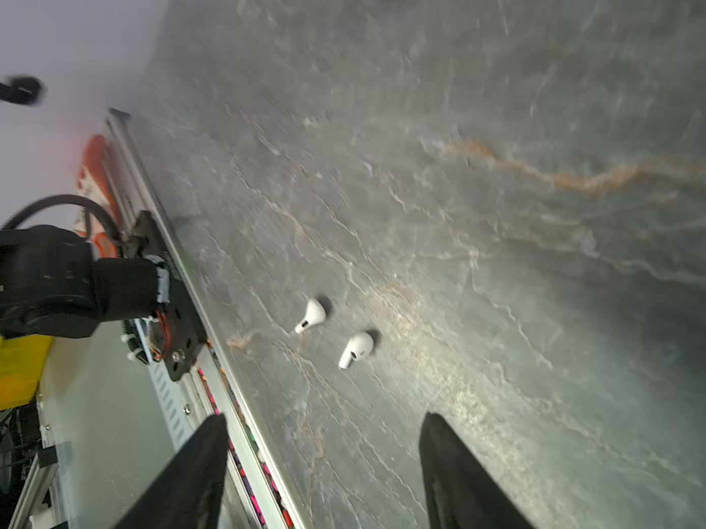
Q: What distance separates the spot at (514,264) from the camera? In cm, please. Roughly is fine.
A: 18
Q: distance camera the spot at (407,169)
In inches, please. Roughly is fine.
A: 8
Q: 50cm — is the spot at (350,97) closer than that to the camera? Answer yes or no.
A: yes
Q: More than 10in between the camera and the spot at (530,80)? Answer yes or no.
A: no
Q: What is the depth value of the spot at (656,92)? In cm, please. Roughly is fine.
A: 15
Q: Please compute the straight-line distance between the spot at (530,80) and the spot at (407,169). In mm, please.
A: 72
